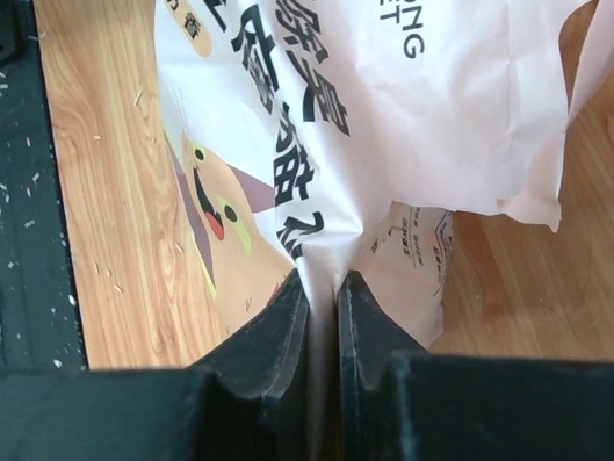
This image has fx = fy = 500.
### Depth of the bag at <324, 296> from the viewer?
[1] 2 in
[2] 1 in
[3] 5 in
[3] 5 in

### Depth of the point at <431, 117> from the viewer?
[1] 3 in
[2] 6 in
[2] 6 in

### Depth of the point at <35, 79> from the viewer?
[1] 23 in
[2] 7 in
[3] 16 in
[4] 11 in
[3] 16 in

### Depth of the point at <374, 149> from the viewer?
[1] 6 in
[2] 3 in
[1] 6 in

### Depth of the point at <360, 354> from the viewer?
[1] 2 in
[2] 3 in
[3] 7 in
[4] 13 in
[2] 3 in

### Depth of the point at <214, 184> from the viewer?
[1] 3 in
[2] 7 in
[2] 7 in

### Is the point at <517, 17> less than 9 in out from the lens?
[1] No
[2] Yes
[2] Yes

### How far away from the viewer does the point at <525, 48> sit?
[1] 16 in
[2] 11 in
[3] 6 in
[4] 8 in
[3] 6 in

